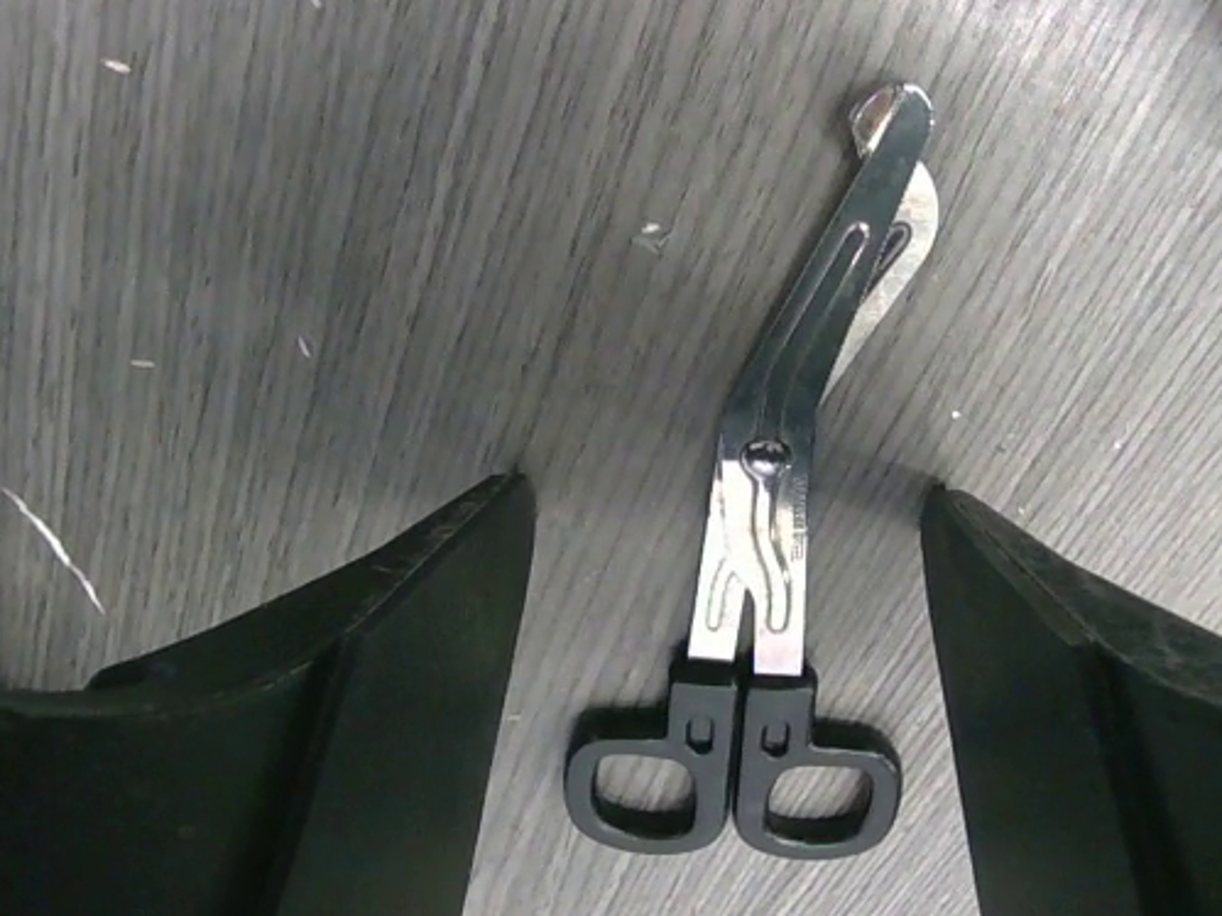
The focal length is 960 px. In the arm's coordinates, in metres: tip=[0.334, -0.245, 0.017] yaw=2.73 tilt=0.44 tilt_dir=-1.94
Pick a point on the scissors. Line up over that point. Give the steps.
Scissors: pixel (740, 728)
Where the gripper would land: (722, 497)
Gap right in the picture ≈ 0.004 m
Gap up in the picture ≈ -0.049 m
Picture right, in the arm's axes = (cos(yaw), sin(yaw)) = (cos(2.73), sin(2.73)) = (-0.916, 0.400)
Picture up, in the arm's axes = (-sin(yaw), cos(yaw)) = (-0.400, -0.916)
Move = gap right × picture right + gap up × picture up = 0.004 × (-0.916, 0.400) + (-0.049) × (-0.400, -0.916) = (0.016, 0.046) m
Target = tip + move = (0.334, -0.245) + (0.016, 0.046) = (0.350, -0.199) m
Distance to move = √(0.016² + 0.046²) = 0.049 m
Lined up already (within 0.02 m)? 0.049 ≥ 0.02, so no
